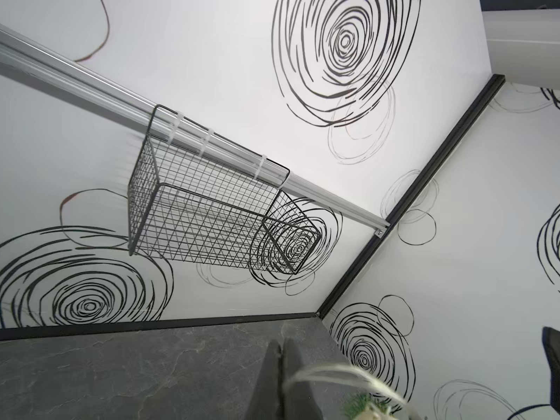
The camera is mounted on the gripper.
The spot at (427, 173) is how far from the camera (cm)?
Relative to the camera, the spot at (427, 173) sits at a depth of 78.5 centimetres.
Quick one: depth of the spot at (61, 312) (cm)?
The spot at (61, 312) lies at roughly 44.8 centimetres from the camera.
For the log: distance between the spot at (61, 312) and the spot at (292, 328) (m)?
Between the spot at (61, 312) and the spot at (292, 328), the distance is 0.591 metres.
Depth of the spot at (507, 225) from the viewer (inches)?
In this image, the depth of the spot at (507, 225) is roughly 24.7 inches.
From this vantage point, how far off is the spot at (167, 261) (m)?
Measured from the camera, the spot at (167, 261) is 0.516 metres away.
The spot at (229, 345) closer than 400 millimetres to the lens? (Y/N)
N
